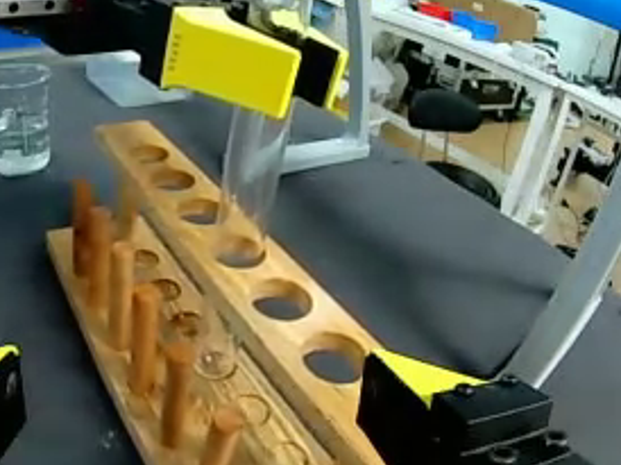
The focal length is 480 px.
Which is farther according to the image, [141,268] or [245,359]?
[141,268]

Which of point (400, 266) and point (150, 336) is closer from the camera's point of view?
point (150, 336)

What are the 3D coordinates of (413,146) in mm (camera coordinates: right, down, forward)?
(604, -476, 2681)

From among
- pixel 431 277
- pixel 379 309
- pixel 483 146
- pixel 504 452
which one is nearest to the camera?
pixel 504 452

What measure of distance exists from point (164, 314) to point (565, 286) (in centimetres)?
21.4

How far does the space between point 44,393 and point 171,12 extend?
0.182m

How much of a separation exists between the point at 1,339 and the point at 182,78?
180mm

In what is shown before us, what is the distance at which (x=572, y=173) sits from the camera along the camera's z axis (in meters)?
3.111

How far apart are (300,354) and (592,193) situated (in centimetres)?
334.9

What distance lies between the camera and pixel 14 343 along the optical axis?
0.695ft

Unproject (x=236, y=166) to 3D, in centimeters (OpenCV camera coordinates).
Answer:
(-2.5, -2.3, 16.4)

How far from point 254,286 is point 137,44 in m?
0.094

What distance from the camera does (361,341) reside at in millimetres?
156

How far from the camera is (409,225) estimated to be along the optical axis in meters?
0.401

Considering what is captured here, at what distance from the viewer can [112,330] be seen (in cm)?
21.3

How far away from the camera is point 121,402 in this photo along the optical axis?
0.633 feet

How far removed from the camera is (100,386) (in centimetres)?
21.0

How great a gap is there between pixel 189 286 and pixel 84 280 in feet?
0.196

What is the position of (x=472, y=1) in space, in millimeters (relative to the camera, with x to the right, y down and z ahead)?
(1166, -1478, 2822)

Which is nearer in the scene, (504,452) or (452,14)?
(504,452)

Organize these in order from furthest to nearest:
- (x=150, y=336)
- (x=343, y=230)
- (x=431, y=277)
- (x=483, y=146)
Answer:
(x=483, y=146) > (x=343, y=230) > (x=431, y=277) > (x=150, y=336)

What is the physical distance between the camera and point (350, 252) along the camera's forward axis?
0.352m

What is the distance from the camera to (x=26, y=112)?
0.319m
